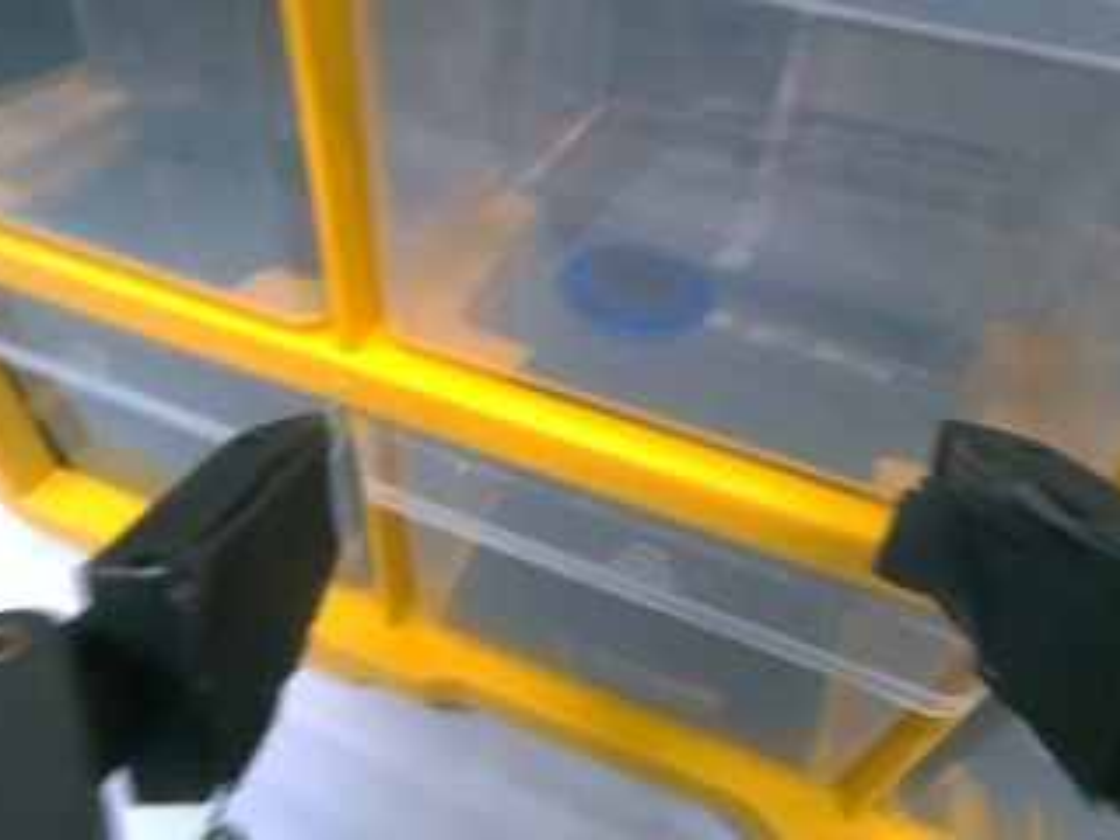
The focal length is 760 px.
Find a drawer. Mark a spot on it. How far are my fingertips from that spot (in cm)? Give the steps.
Where the fingertips would meet: pixel (608, 463), depth ≈ 11.2 cm
Drawer: pixel (603, 579), depth ≈ 13.5 cm
Ahead = object depth - fingertip depth = 13.5 - 11.2 = 2.3 cm
Right of the fingertips ≈ 0.1 cm
Down from the fingertips ≈ 2.2 cm
Straight-line distance = √(ahead² + right² + down²) = √(2.3² + 0.1² + 2.2²) = 3.2 cm
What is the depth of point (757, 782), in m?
0.178
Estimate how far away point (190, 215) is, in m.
0.132
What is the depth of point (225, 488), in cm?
7.6
